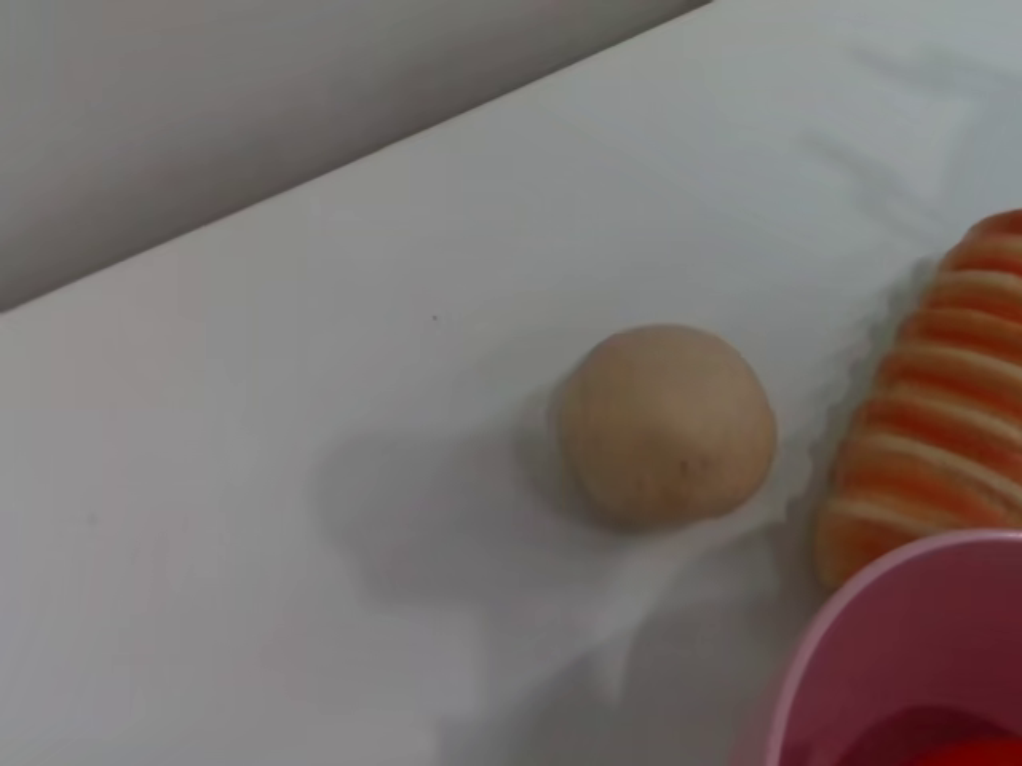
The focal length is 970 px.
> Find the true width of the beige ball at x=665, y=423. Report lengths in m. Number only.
0.061
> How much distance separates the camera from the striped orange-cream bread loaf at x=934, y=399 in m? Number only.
0.274
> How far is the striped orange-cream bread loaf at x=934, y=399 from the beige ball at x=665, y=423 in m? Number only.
0.077
